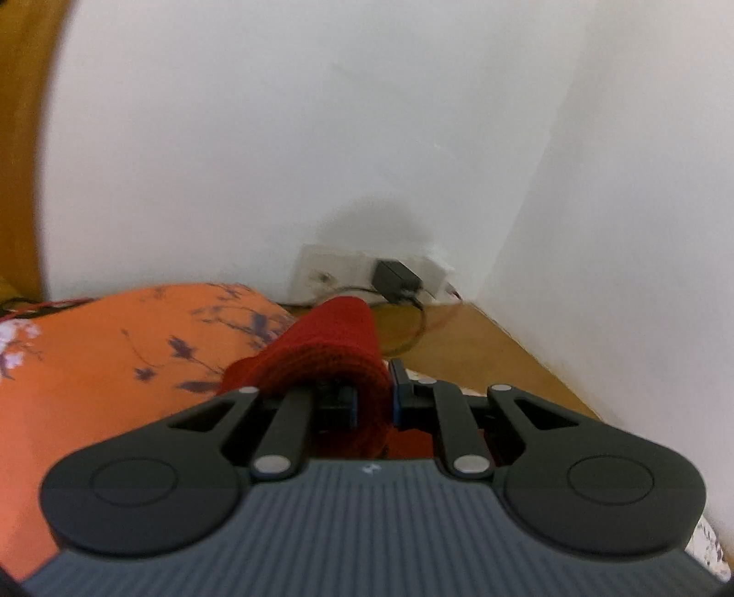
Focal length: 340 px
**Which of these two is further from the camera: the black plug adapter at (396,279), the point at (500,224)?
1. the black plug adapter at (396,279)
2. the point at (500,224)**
2.

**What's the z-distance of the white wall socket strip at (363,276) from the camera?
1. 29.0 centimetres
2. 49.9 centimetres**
2.

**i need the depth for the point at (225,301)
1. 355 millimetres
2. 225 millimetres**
1.

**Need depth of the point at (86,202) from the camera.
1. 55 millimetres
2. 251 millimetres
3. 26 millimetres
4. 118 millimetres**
2.

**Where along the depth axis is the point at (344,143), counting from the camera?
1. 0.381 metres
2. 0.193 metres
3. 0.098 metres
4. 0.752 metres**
1.

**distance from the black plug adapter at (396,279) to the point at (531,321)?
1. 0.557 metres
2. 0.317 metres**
2.

